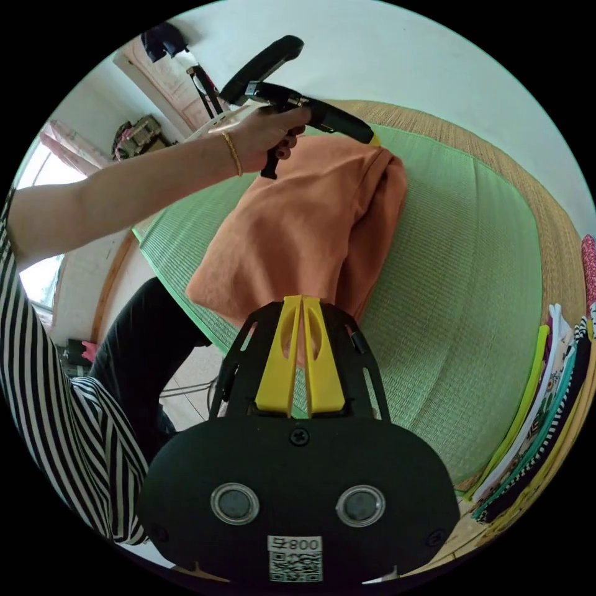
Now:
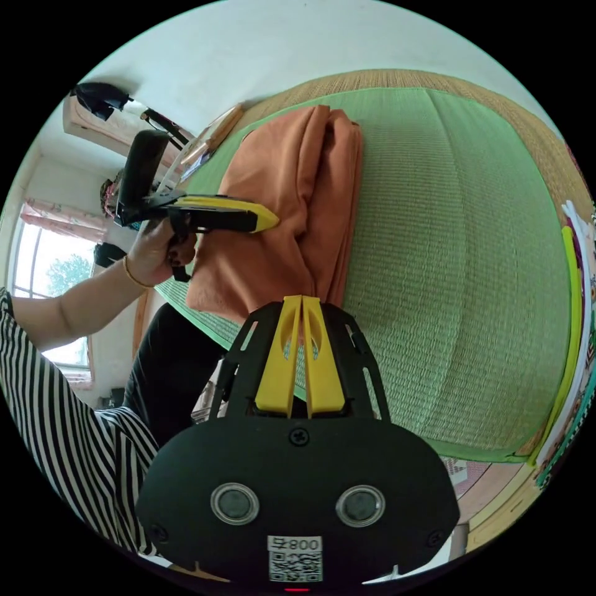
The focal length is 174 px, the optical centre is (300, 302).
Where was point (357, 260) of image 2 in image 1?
[371, 307]
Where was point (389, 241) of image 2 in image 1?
[401, 298]
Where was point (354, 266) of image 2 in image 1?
[367, 311]
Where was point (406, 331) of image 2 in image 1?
[394, 377]
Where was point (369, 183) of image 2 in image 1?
[399, 237]
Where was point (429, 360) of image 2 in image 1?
[406, 402]
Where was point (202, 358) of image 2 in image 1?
[182, 344]
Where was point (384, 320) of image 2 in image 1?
[380, 364]
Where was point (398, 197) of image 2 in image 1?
[420, 261]
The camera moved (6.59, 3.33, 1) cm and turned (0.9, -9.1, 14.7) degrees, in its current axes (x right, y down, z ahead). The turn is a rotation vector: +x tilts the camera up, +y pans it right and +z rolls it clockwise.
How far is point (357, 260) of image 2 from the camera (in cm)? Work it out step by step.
Match in image 1: (371, 307)
Lens distortion: small
With the camera's turn undone = (371, 307) rotated by (-0.9, 9.1, -14.7) degrees = (405, 287)
Parallax in x = 405 − 357 = 48 px
Pixels from centre = 405 − 300 = 105 px
Depth = (focal length × move right − pixels from centre × move ahead) ÷ parallax = (174 × 6.59 − 105 × 1) ÷ 48 = (1146.66 − 105) ÷ 48 = 1041.66 ÷ 48 = 21.7 cm
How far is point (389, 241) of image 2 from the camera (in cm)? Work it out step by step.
Match in image 1: (401, 298)
Lens distortion: too large to triangulate
Depth by eye ≈ 19.7 cm
